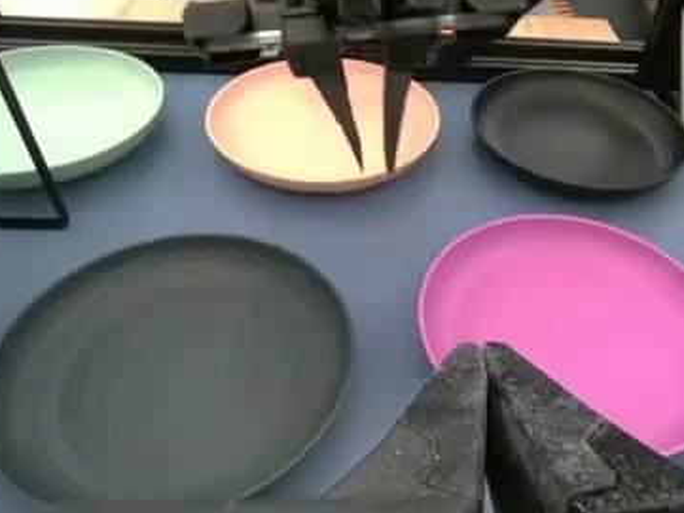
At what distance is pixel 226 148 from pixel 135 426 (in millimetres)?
243

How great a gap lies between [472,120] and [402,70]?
0.19 metres

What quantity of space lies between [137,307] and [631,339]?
312 mm

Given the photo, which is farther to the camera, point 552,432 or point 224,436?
point 224,436

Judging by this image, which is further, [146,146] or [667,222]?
[146,146]

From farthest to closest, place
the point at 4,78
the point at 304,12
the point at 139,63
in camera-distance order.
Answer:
1. the point at 139,63
2. the point at 4,78
3. the point at 304,12

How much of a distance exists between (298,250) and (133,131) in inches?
6.73

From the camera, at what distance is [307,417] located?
341 millimetres

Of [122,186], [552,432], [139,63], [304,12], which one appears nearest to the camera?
[552,432]

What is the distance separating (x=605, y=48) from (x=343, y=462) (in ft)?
1.81

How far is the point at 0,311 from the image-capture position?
41.0cm

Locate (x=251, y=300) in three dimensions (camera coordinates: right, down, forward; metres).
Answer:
(-0.057, 0.028, 0.408)

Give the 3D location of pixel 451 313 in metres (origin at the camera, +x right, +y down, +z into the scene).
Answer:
(0.070, 0.036, 0.385)

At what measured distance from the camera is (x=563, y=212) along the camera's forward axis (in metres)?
0.46

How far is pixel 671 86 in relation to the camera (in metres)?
0.59

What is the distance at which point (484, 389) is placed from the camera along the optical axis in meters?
0.08

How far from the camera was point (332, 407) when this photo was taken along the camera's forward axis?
333mm

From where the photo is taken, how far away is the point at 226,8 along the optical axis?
0.33 meters

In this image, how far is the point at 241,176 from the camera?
50.6 centimetres

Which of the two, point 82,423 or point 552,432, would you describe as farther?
point 82,423

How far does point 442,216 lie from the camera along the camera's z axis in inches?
18.24

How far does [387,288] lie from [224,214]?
0.463ft

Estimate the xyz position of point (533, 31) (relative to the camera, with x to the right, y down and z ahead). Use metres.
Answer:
(0.231, -0.272, 0.721)
